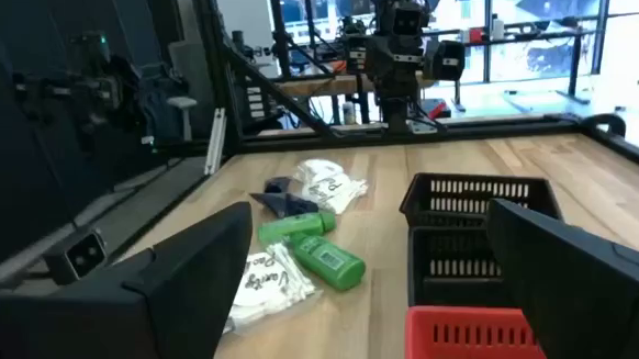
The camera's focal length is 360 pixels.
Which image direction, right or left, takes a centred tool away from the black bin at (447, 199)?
left
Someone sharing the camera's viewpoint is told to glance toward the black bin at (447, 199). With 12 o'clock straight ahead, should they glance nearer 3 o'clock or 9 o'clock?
3 o'clock
